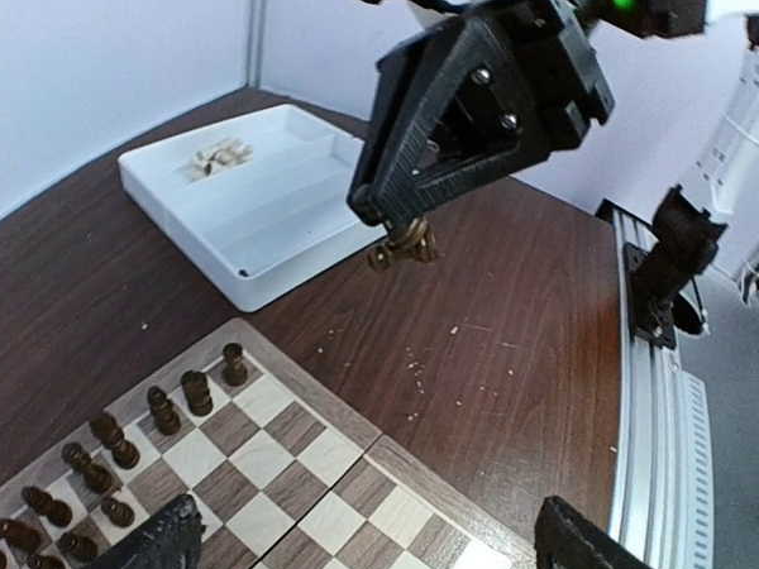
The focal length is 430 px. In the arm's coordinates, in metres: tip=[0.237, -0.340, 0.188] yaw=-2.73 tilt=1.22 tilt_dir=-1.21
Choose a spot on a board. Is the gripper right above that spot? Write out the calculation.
Board: pixel (316, 506)
Going straight down, the gripper lands: below the image
Offset right in the image ≈ -0.010 m
Offset up in the image ≈ 0.052 m
Image right, in the arm's axes = (cos(yaw), sin(yaw)) = (cos(-2.73), sin(-2.73)) = (-0.916, -0.400)
Image up, in the arm's axes = (-sin(yaw), cos(yaw)) = (0.400, -0.916)
Move = offset right × image right + offset up × image up = -0.010 × (-0.916, -0.400) + 0.052 × (0.400, -0.916) = (0.030, -0.044) m
New position = tip + move = (0.237, -0.340) + (0.030, -0.044) = (0.267, -0.384) m
Distance to move = √(0.030² + (-0.044)²) = 0.053 m
Lined up (within 0.02 m)? 0.053 ≥ 0.02, so no
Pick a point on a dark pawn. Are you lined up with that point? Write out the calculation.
Dark pawn: pixel (38, 500)
Going straight down, the gripper lands: below the image
Offset right in the image ≈ -0.162 m
Offset up in the image ≈ 0.013 m
Image right, in the arm's axes = (cos(yaw), sin(yaw)) = (cos(-2.73), sin(-2.73)) = (-0.916, -0.400)
Image up, in the arm's axes = (-sin(yaw), cos(yaw)) = (0.400, -0.916)
Move = offset right × image right + offset up × image up = -0.162 × (-0.916, -0.400) + 0.013 × (0.400, -0.916) = (0.154, 0.053) m
New position = tip + move = (0.237, -0.340) + (0.154, 0.053) = (0.391, -0.287) m
Distance to move = √(0.154² + 0.053²) = 0.163 m
Lined up (within 0.02 m)? 0.163 ≥ 0.02, so no
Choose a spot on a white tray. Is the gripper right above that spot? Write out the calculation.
White tray: pixel (266, 223)
Going straight down, the gripper lands: below the image
Offset right in the image ≈ -0.090 m
Offset up in the image ≈ 0.339 m
Image right, in the arm's axes = (cos(yaw), sin(yaw)) = (cos(-2.73), sin(-2.73)) = (-0.916, -0.400)
Image up, in the arm's axes = (-sin(yaw), cos(yaw)) = (0.400, -0.916)
Move = offset right × image right + offset up × image up = -0.090 × (-0.916, -0.400) + 0.339 × (0.400, -0.916) = (0.218, -0.275) m
New position = tip + move = (0.237, -0.340) + (0.218, -0.275) = (0.455, -0.615) m
Distance to move = √(0.218² + (-0.275)²) = 0.351 m
Lined up (within 0.02 m)? 0.351 ≥ 0.02, so no
